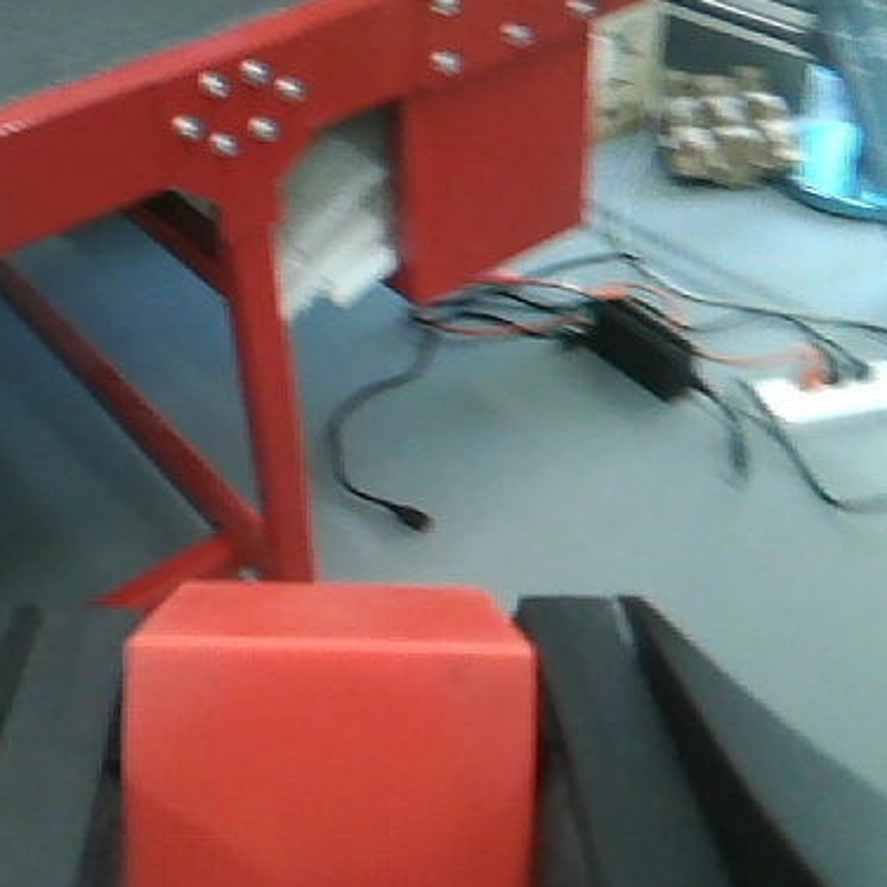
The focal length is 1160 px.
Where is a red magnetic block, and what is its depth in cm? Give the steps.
Location: (331, 737)
Endpoints: (123, 774), (531, 774)
Span in pixels = 531 - 123 = 408 px
Real span: about 3.4 cm
Depth = focal length * real span / span in pixels = 1160 * 3.4 / 408 = 9.7 cm
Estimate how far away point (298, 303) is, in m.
1.108
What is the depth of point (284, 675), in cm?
9.8
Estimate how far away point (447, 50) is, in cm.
101.7
